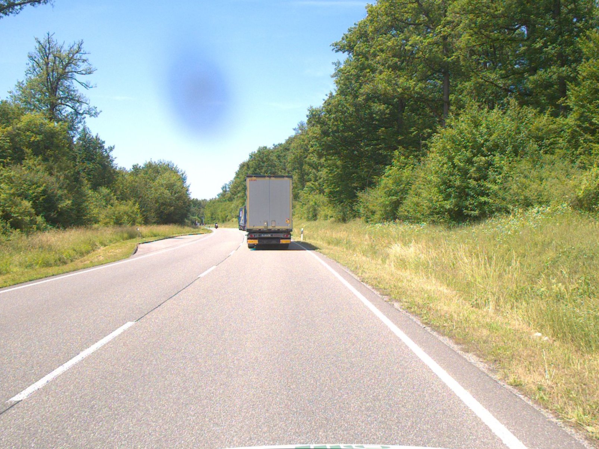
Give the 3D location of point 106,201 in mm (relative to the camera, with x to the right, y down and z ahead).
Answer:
(-24931, -2893, 78446)

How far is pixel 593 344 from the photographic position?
783cm

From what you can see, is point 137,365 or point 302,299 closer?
point 137,365

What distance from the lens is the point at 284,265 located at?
21100 millimetres

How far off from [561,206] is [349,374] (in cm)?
1645

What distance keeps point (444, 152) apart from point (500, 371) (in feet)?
82.3

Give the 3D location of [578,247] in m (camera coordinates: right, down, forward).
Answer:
(6.56, 0.51, 14.12)

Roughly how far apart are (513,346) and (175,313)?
548 centimetres

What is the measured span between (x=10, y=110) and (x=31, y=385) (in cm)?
7515

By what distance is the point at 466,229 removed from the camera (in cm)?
2510

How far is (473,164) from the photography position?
27.5m

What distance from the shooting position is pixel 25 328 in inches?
345

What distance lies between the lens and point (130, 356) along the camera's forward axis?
7.01 m

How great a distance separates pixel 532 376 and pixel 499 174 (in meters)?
23.1

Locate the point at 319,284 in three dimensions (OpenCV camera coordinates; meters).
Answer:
(0.50, 1.41, 14.87)

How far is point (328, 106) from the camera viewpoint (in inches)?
2674

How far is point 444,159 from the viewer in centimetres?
2786

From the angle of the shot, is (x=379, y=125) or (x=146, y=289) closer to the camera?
(x=146, y=289)

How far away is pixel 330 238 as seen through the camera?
44130 mm

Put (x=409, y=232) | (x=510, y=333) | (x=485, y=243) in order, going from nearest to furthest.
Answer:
(x=510, y=333), (x=485, y=243), (x=409, y=232)

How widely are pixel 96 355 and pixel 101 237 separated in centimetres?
3794

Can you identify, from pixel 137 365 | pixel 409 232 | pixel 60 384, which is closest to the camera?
pixel 60 384

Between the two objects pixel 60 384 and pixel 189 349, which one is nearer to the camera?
pixel 60 384
